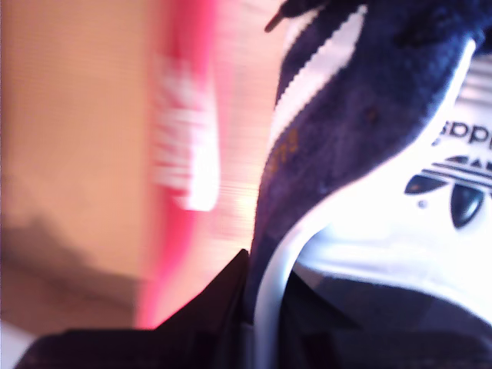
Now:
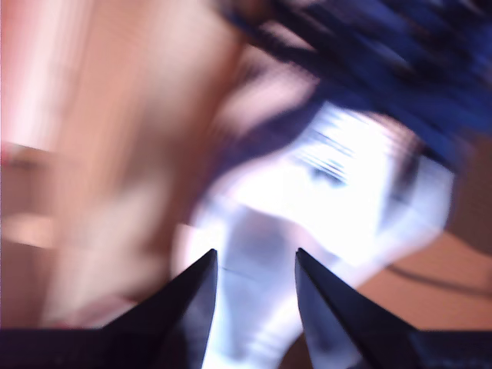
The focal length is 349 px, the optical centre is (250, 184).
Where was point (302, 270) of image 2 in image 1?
on the gripper
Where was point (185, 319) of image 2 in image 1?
on the gripper
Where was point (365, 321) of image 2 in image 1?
on the gripper
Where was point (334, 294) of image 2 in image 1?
on the gripper
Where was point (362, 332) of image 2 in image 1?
on the gripper
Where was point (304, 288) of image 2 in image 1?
on the gripper
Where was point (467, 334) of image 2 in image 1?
on the gripper
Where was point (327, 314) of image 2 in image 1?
on the gripper
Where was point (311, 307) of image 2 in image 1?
on the gripper
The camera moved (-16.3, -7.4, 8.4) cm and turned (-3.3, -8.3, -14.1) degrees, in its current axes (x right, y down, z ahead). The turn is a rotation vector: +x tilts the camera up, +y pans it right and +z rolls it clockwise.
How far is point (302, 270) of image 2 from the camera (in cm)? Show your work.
Match in image 1: it moves with the camera, so can't triangulate
Estimated depth ~ 11.4 cm
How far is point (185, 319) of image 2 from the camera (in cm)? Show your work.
Match in image 1: it moves with the camera, so can't triangulate
Estimated depth ~ 8.9 cm
